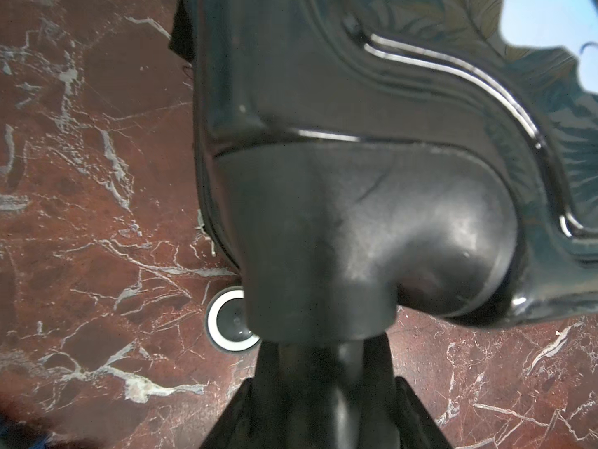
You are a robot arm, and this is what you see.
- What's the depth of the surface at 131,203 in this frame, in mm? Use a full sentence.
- The camera sees the surface at 131,203 at a depth of 263 mm.
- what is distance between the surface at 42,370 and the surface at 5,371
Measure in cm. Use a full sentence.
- The vector from the surface at 42,370 to the surface at 5,371 has a length of 2.3 cm.
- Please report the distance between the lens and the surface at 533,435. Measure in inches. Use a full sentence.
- From where the picture was taken, the surface at 533,435 is about 14.1 in away.
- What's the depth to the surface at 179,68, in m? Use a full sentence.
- Looking through the camera, the surface at 179,68 is about 0.275 m away.
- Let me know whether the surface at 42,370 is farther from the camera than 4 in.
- yes
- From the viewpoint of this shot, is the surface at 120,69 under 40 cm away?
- yes
